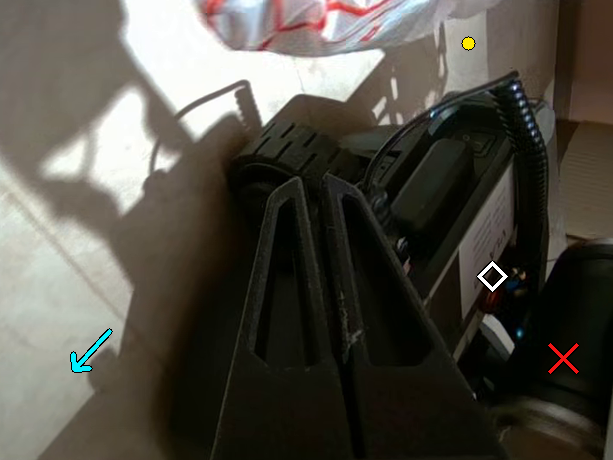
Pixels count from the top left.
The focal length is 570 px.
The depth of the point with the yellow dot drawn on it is 88 centimeters.
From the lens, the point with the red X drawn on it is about 42 centimeters away.
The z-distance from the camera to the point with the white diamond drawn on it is 47 centimeters.
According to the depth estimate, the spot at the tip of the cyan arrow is 46 centimeters from the camera.
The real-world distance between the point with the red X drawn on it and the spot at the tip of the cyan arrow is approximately 38 centimeters.
